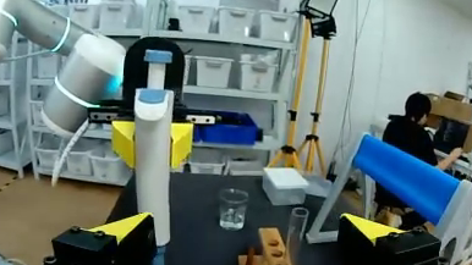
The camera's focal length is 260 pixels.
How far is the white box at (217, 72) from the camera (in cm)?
199.3
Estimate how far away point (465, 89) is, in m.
3.044
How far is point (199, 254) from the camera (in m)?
0.473
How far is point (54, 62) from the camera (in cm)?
170.6
